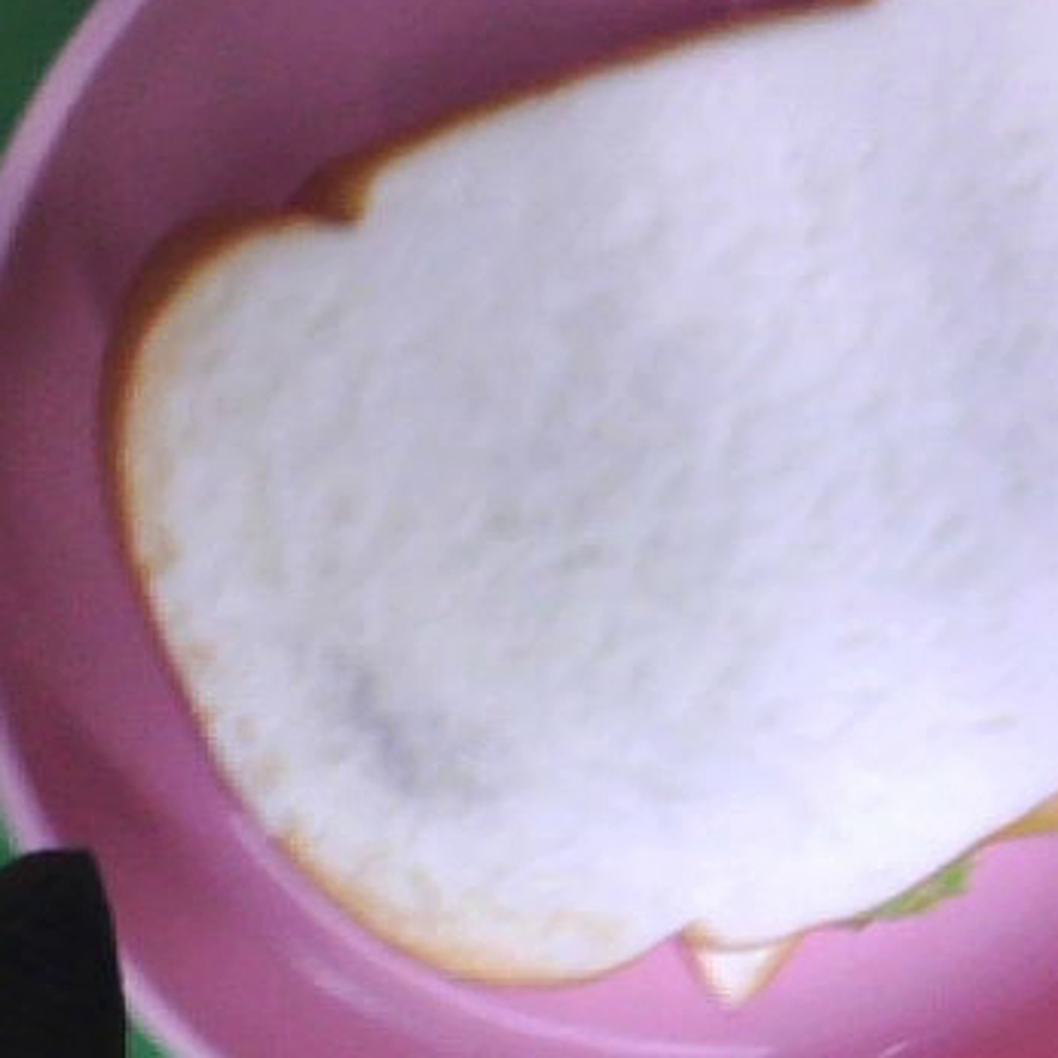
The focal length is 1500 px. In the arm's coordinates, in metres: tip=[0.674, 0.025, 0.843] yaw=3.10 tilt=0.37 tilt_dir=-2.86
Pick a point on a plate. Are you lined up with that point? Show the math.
Plate: pixel (292, 22)
Going straight down, the gripper lands at: (503, 652)
Error right in the picture ≈ -0.021 m
Error up in the picture ≈ 0.076 m
Picture right, in the arm's axes = (cos(yaw), sin(yaw)) = (cos(3.10), sin(3.10)) = (-0.999, 0.042)
Picture up, in the arm's axes = (-sin(yaw), cos(yaw)) = (-0.042, -0.999)
Move = error right × picture right + error up × picture up = -0.021 × (-0.999, 0.042) + 0.076 × (-0.042, -0.999) = (0.018, -0.077) m
Goal = tip + move = (0.674, 0.025) + (0.018, -0.077) = (0.692, -0.052) m
Length of the move = √(0.018² + (-0.077)²) = 0.079 m
Lined up (within 0.02 m)? 0.079 ≥ 0.02, so no
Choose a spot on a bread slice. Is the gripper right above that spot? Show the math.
Bread slice: pixel (747, 472)
Going straight down, the gripper lands at: (503, 652)
Error right in the picture ≈ 0.032 m
Error up in the picture ≈ 0.022 m
Picture right, in the arm's axes = (cos(yaw), sin(yaw)) = (cos(3.10), sin(3.10)) = (-0.999, 0.042)
Picture up, in the arm's axes = (-sin(yaw), cos(yaw)) = (-0.042, -0.999)
Move = error right × picture right + error up × picture up = 0.032 × (-0.999, 0.042) + 0.022 × (-0.042, -0.999) = (-0.033, -0.021) m
Goal = tip + move = (0.674, 0.025) + (-0.033, -0.021) = (0.641, 0.004) m
Length of the move = √((-0.033)² + (-0.021)²) = 0.039 m
Lined up (within 0.02 m)? 0.039 ≥ 0.02, so no
